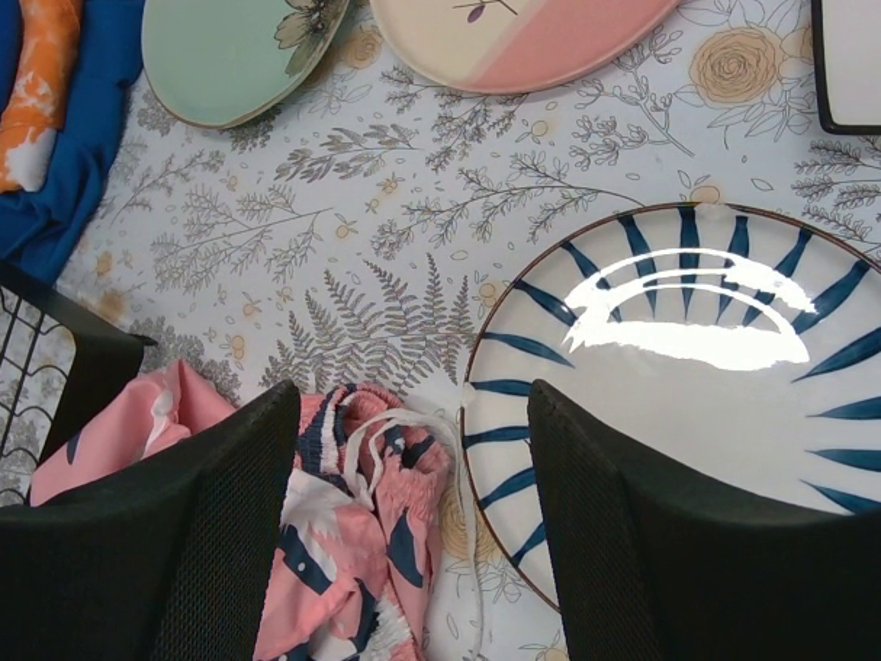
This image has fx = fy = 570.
Horizontal direction for moving the blue-striped plate seen at (714, 330) to the pink cloth seen at (353, 567)? (left/right)
left

Image-space vertical direction of the pink cloth seen at (353, 567) relative to the blue-striped plate seen at (714, 330): up or down?
down

Should the robot move its gripper left or right to get away from the teal plate seen at (234, 32)?
right

